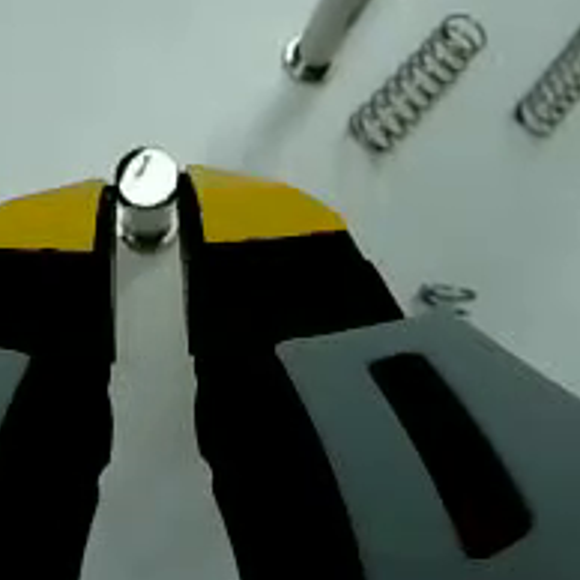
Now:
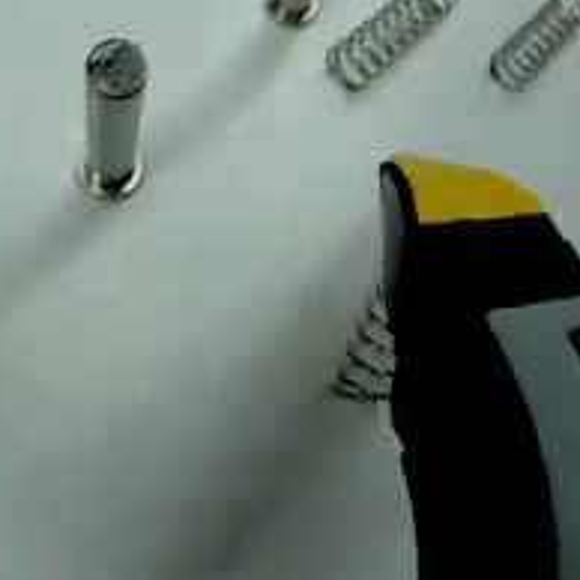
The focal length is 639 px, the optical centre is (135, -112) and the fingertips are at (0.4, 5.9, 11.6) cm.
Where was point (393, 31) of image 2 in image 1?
[418, 84]
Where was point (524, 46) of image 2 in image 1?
[551, 87]
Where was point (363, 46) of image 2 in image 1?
[387, 102]
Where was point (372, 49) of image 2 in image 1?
[397, 105]
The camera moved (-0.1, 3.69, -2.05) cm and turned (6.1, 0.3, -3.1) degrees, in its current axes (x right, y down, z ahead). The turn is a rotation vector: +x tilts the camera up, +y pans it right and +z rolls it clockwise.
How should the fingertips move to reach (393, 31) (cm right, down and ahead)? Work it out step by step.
Match in image 1: (418, 84)
Lens distortion: too large to triangulate
Depth ~ 18.9 cm
Right of the camera ~ 8.2 cm
Down from the camera ~ 4.6 cm
From the fingertips = (right, down, depth) - fingertips = (8.2, 4.6, 18.9) - (0.4, 5.9, 11.6) = (7.8, -1.3, 7.3) cm
Between the fingers? no
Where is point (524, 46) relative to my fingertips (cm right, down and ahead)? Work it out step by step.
Match in image 1: (551, 87)
Lens distortion: too large to triangulate
Depth ~ 18.0 cm
Right of the camera ~ 13.0 cm
Down from the camera ~ 5.3 cm
From the fingertips = (right, down, depth) - fingertips = (13.0, 5.3, 18.0) - (0.4, 5.9, 11.6) = (12.6, -0.6, 6.4) cm
Between the fingers? no
